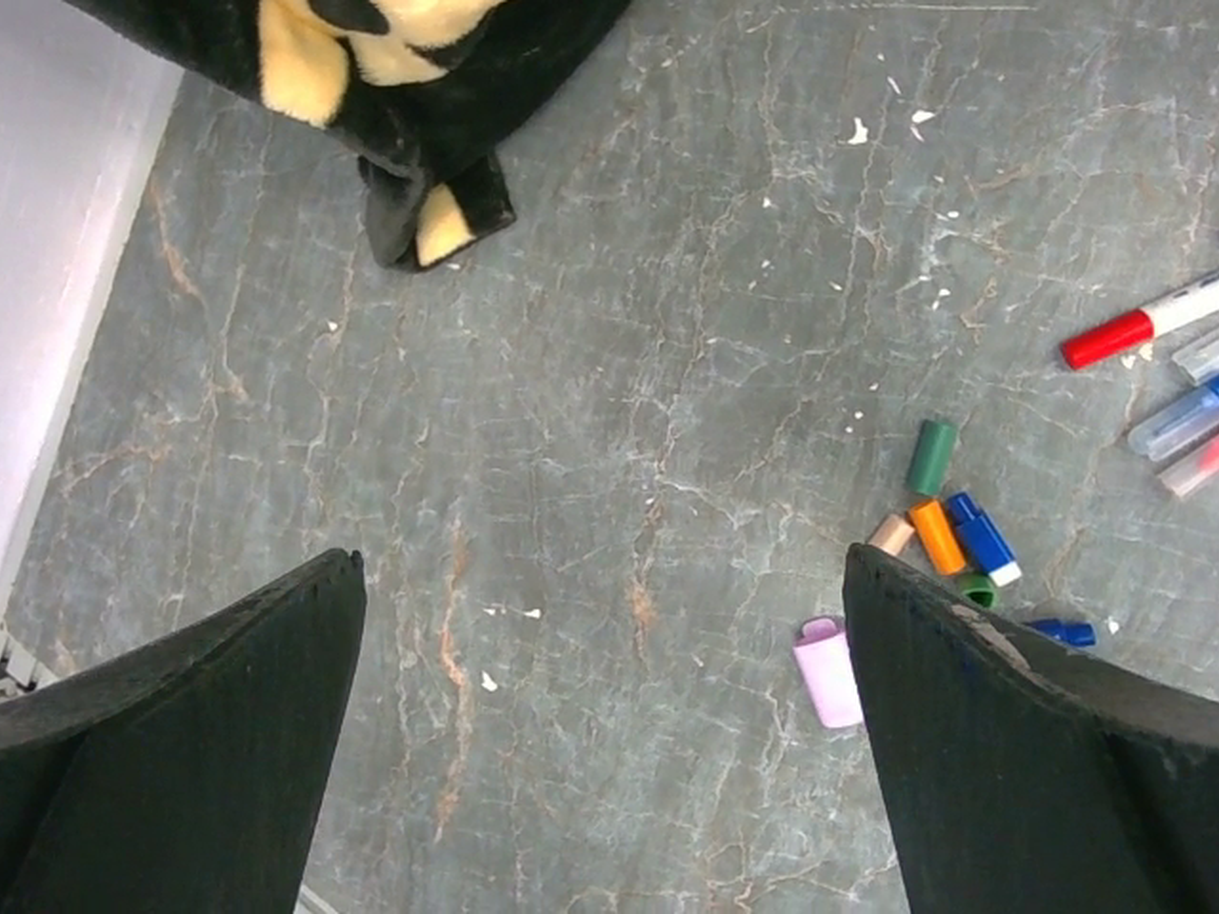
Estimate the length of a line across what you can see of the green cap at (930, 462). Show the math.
Actual size: about 3.1 cm
Opposite edges: (922, 493), (941, 421)
Size in pixels = sqrt((941 - 922)^2 + (493 - 421)^2) = 74 px
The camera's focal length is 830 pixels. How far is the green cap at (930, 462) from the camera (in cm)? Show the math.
Distance from the camera = focal length * actual size / size in pixels = 830 * 3.1 / 74 = 34.8 cm
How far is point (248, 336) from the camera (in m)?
0.46
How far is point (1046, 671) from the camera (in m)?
0.09
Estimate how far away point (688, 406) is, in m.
0.38
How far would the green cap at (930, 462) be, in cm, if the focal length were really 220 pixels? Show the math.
Distance from the camera = focal length * actual size / size in pixels = 220 * 3.1 / 74 = 9.2 cm
